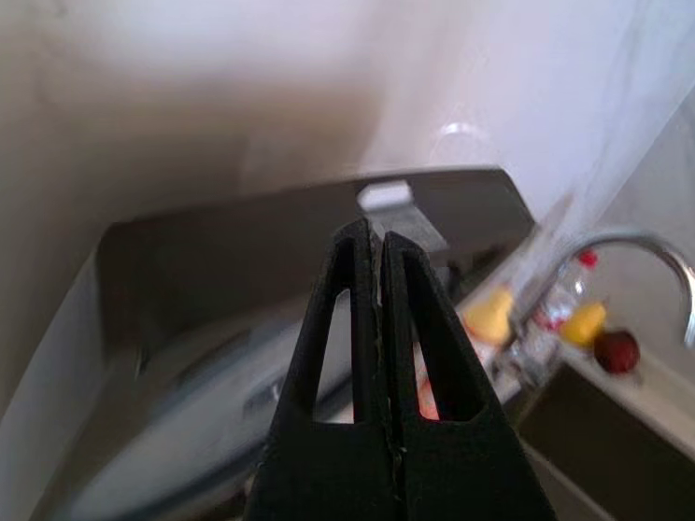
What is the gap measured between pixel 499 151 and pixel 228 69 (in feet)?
1.088

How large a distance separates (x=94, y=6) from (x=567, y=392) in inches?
37.90

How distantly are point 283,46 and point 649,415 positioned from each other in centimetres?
89.8

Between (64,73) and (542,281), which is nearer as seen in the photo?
(64,73)

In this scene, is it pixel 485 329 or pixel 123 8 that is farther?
pixel 485 329

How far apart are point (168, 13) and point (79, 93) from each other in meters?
0.050

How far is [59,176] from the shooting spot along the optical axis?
26.5 centimetres

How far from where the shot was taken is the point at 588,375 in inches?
38.89

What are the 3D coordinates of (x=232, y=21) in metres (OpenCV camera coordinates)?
(-0.053, -0.110, 0.276)

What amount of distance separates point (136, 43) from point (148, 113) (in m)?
0.034

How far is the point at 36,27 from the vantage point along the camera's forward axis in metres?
0.221

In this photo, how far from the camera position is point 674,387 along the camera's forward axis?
1.004 meters

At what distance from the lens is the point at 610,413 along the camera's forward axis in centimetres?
99.1

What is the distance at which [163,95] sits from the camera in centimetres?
27.6

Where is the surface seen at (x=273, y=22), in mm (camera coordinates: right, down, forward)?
(-36, -115, 293)

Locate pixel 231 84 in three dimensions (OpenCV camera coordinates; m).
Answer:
(-0.058, -0.087, 0.298)

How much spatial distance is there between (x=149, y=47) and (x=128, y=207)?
0.276ft

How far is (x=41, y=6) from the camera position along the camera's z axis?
0.217 m

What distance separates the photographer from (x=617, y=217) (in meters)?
0.977

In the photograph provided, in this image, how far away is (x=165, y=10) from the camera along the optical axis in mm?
251
